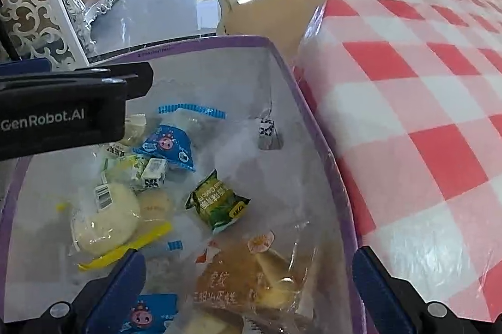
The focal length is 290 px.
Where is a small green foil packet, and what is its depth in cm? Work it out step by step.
Location: (219, 204)
Edges: (197, 185), (236, 220)
Apparent span = sqrt((236 - 197)^2 + (220 - 185)^2) = 52 px
Real span: about 5.2 cm
Depth = focal length * real span / apparent span = 290 * 5.2 / 52 = 29.0 cm
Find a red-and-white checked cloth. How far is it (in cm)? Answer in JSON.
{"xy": [480, 128], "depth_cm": 18.7}
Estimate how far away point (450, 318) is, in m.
0.061
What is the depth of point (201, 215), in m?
0.274
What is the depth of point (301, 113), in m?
0.217
